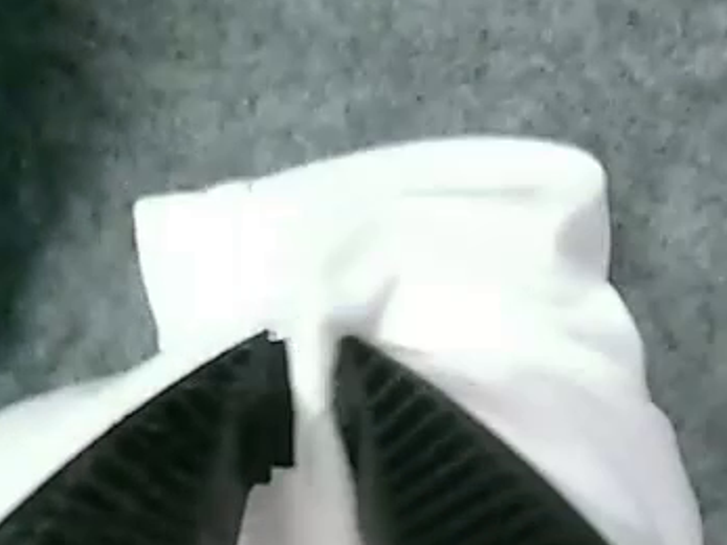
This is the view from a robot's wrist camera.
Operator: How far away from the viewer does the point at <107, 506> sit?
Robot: 10.0 cm
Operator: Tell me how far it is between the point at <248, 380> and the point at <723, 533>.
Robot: 7.1 cm
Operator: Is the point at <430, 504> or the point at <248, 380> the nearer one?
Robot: the point at <430, 504>
